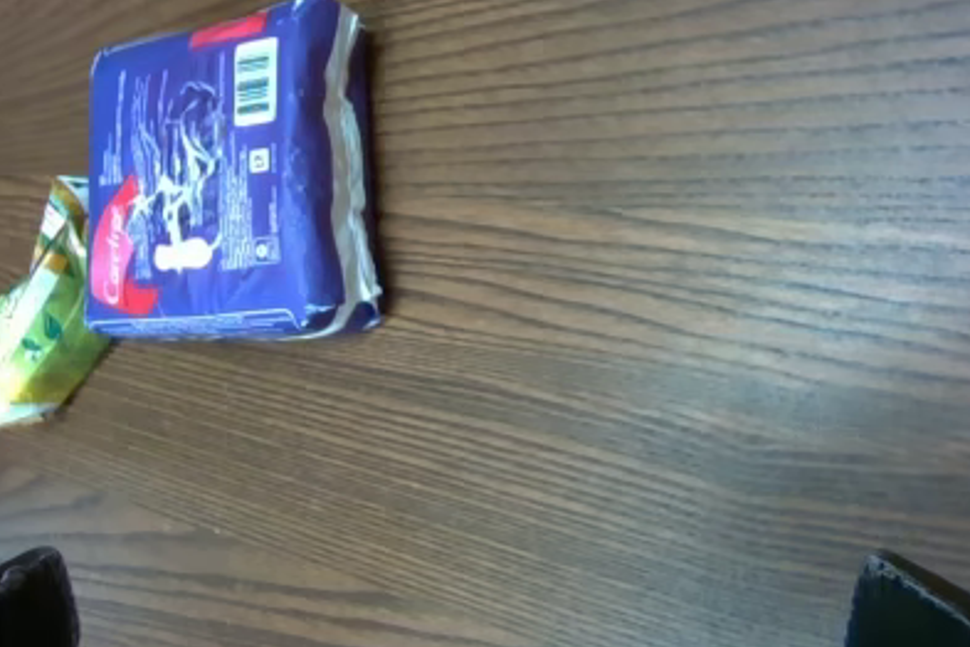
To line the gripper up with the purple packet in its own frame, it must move 1.2 cm up.
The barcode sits 25.6 cm from the gripper's fingertips.
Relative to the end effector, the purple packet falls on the left.
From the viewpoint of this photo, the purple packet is 30.6 cm away.
